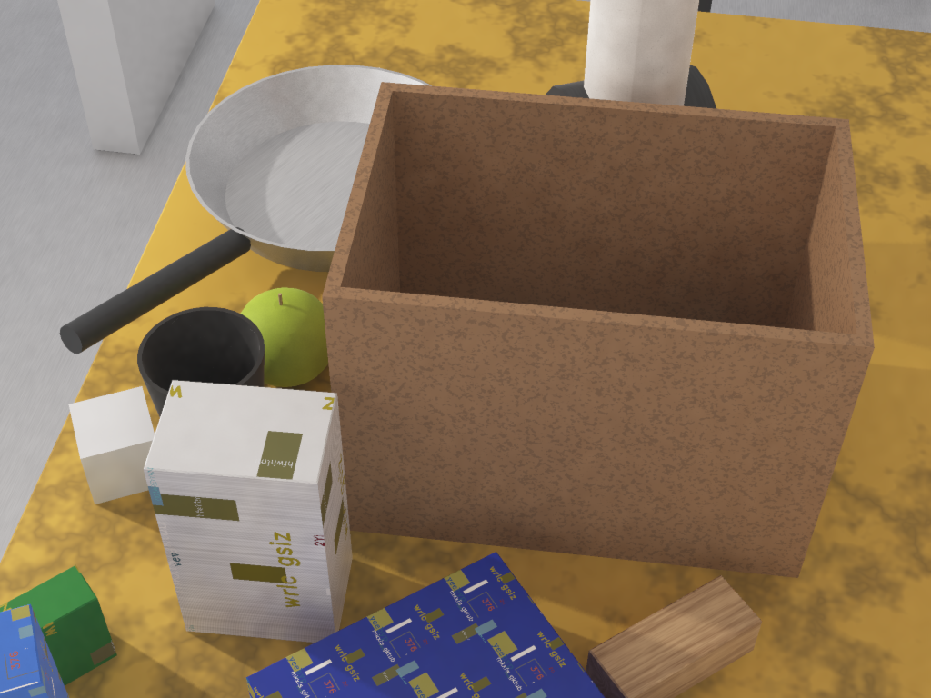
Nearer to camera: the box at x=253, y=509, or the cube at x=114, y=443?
The box.

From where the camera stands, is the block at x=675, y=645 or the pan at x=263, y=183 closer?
The block.

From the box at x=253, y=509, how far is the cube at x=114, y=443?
~0.185m.

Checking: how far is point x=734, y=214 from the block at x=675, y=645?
~0.294m.

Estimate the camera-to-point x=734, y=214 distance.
~0.923m.

